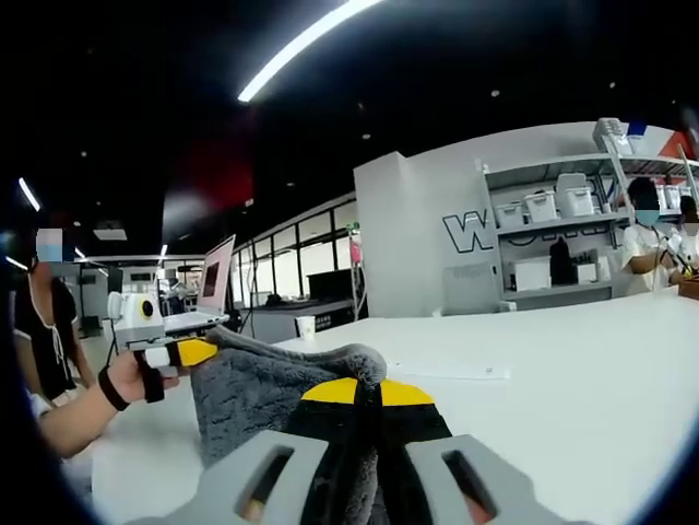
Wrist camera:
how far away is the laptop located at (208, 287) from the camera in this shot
0.69 m
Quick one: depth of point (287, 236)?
4.99 m
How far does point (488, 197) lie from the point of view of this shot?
1.71 m
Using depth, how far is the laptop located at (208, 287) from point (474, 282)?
1.83 m
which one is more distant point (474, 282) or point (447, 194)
point (447, 194)
